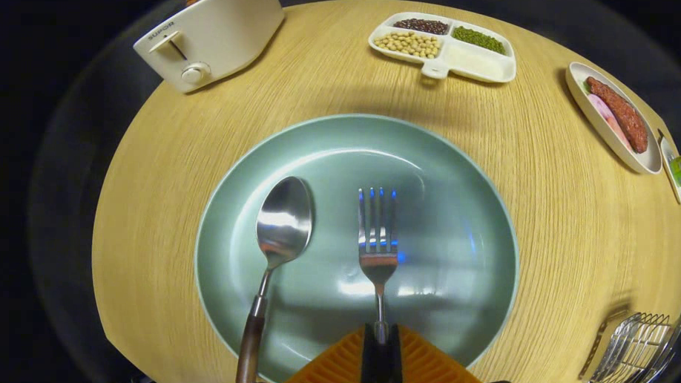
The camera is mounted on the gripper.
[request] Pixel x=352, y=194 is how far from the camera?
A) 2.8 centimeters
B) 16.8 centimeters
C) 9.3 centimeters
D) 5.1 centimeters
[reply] B)
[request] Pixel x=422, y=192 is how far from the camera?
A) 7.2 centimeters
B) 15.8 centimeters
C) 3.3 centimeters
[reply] B)
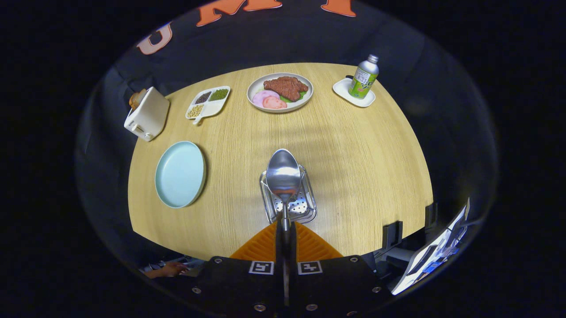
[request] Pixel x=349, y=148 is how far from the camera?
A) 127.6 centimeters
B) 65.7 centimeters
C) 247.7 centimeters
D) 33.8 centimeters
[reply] D)
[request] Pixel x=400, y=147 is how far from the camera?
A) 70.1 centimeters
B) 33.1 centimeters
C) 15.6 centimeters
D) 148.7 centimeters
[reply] B)
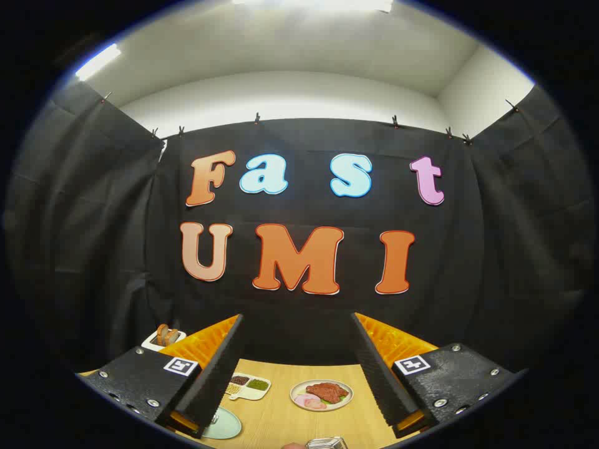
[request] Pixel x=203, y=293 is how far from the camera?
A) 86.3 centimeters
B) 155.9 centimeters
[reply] A)
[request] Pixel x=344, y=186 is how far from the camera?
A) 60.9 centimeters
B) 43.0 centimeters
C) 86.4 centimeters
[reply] C)
